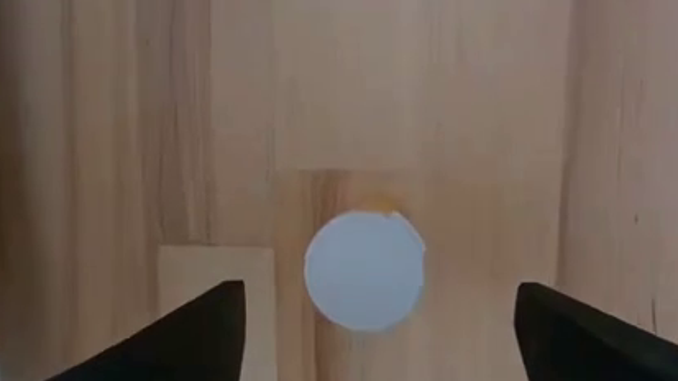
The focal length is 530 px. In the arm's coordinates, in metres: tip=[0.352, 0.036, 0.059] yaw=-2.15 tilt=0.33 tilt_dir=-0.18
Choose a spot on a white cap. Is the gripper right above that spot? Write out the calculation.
White cap: pixel (365, 266)
Going straight down, the gripper lands at: (395, 301)
Gap right in the picture ≈ -0.007 m
Gap up in the picture ≈ 0.009 m
Picture right, in the arm's axes = (cos(yaw), sin(yaw)) = (cos(-2.15), sin(-2.15)) = (-0.547, -0.837)
Picture up, in the arm's axes = (-sin(yaw), cos(yaw)) = (0.837, -0.547)
Move = gap right * picture right + gap up * picture up = -0.007 * (-0.547, -0.837) + 0.009 * (0.837, -0.547) = (0.011, 0.001) m
Target = tip + move = (0.352, 0.036) + (0.011, 0.001) = (0.363, 0.037) m
Distance to move = sqrt(0.011^2 + 0.001^2) = 0.011 m
Lined up (within 0.02 m)? 0.011 < 0.02, so yes
